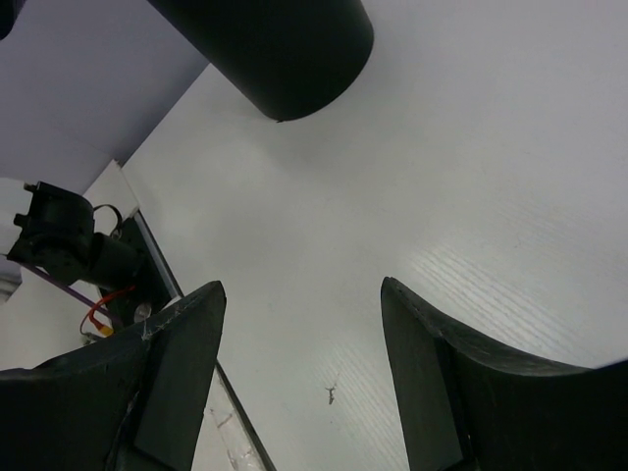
What's the camera depth reading for the point at (586, 208)? Give it in millimeters.
260 millimetres
What is the distance between the camera and the point at (509, 125)? Give it in millimeters.
317 millimetres
Report the point-to-point distance between the point at (218, 37) and the point at (509, 125). Give it in millimeters.
280 millimetres
The point at (218, 37) or the point at (376, 300), farther from camera?
the point at (218, 37)
In three-dimensional space, how far apart are the point at (482, 129) and the point at (376, 300)? Give it in millimeters.
172 millimetres
Range to the point at (435, 101)? Give it in millimeters.
368 millimetres
